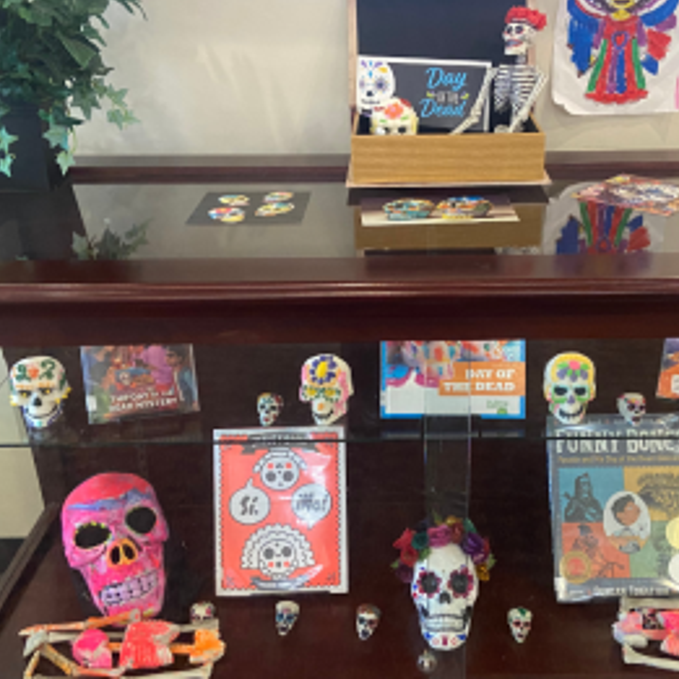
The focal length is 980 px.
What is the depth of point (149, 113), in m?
1.611
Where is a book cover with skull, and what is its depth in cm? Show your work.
Position in the image: (625, 508)
Opposite edges: (615, 417), (636, 594)
Size in the image = √((636 - 615)² + (594 - 417)²) = 178 px
Actual size ≈ 27.2 cm
Distance = focal length × actual size / size in the image = 980 × 27.2 / 178 = 149.8 cm
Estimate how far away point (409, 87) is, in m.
1.504
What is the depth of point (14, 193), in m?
1.422
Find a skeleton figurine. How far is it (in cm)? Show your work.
Position in the image: (513, 76)
Opposite edges: (495, 131), (534, 9)
Size in the image = √((534 - 495)² + (131 - 9)²) = 128 px
Actual size ≈ 18.6 cm
Distance = focal length × actual size / size in the image = 980 × 18.6 / 128 = 142.4 cm
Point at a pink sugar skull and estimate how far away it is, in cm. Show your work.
Position in the image: (118, 542)
Opposite edges: (97, 474), (144, 615)
Size in the image = √((144 - 97)² + (615 - 474)²) = 149 px
Actual size ≈ 21.9 cm
Distance = focal length × actual size / size in the image = 980 × 21.9 / 149 = 144.0 cm
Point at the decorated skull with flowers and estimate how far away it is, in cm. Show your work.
Position in the image: (443, 576)
Opposite edges: (443, 521), (446, 649)
Size in the image = √((446 - 443)² + (649 - 521)²) = 128 px
Actual size ≈ 18.2 cm
Distance = focal length × actual size / size in the image = 980 × 18.2 / 128 = 139.3 cm
